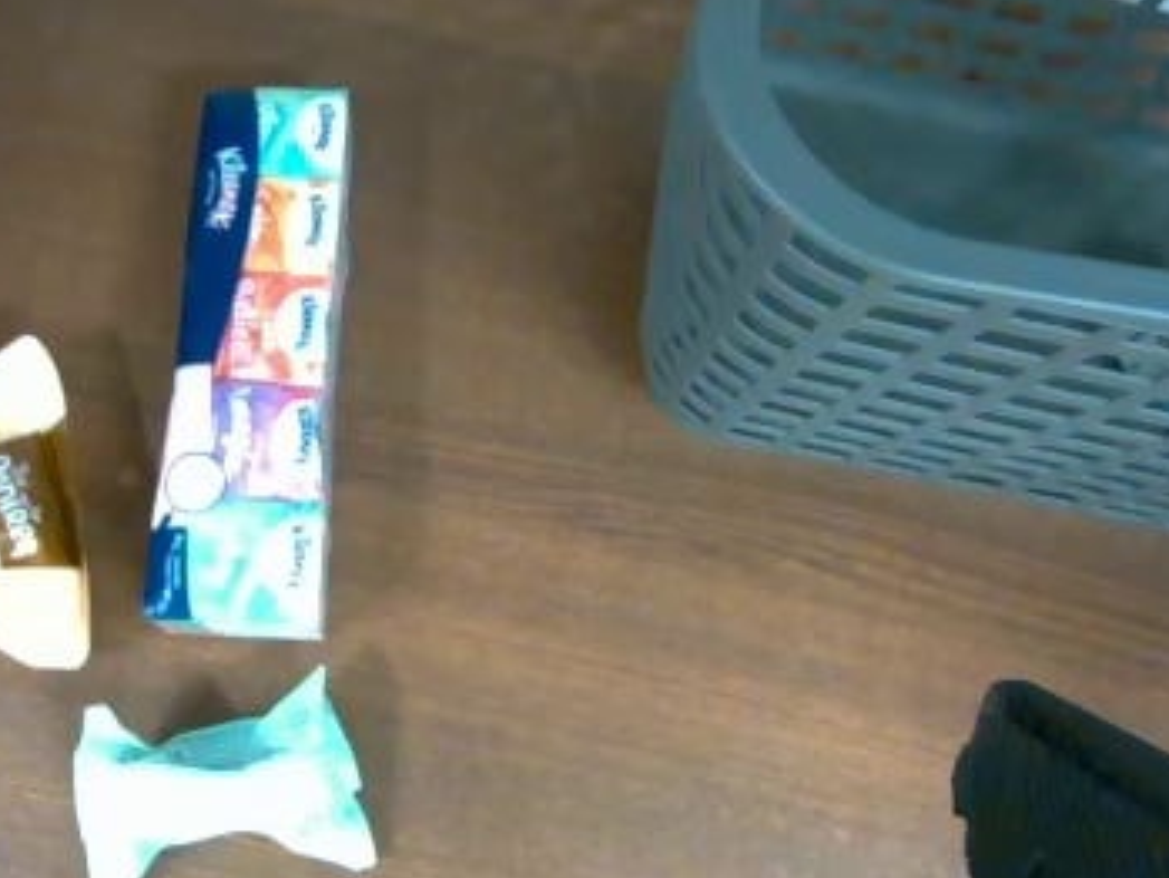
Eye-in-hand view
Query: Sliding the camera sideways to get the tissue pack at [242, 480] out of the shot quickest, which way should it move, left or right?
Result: right
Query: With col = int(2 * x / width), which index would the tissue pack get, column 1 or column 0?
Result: column 0
